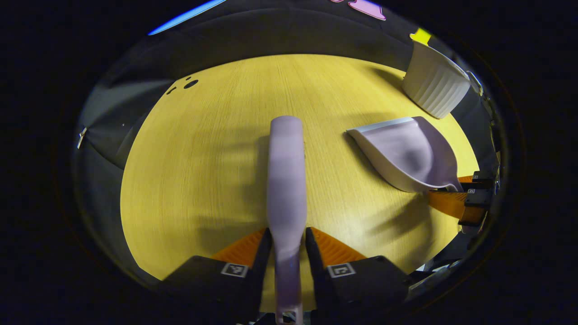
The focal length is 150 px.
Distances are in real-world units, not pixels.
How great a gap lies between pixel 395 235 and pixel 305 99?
0.986 ft

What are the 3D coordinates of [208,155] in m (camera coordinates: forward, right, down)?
(0.200, -0.124, -0.017)

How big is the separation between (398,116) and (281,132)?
0.27 metres

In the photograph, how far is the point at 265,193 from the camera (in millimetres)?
174

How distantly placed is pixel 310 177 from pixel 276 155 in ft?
0.20

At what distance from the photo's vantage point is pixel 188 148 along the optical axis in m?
0.21

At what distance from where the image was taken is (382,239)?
0.14 meters

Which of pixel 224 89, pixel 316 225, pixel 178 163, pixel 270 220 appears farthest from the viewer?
pixel 224 89

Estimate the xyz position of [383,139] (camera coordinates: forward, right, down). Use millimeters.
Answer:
(201, 160, -49)

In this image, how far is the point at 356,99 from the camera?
0.25 meters

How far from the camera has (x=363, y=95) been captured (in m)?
0.26

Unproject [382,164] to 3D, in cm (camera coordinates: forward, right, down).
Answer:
(17.1, 13.1, -0.1)

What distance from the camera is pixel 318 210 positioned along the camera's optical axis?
0.16 metres

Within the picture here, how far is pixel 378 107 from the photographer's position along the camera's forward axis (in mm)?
239

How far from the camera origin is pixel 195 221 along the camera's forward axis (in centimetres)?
15.7

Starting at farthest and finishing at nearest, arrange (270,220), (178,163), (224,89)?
(224,89), (178,163), (270,220)

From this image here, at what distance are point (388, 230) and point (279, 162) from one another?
18.0cm

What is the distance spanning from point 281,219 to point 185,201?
0.15 m

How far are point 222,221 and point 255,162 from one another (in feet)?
0.33

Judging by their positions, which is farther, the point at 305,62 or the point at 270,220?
the point at 305,62

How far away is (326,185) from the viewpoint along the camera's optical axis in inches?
6.96

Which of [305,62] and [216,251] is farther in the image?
[305,62]

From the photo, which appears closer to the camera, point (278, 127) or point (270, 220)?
point (270, 220)
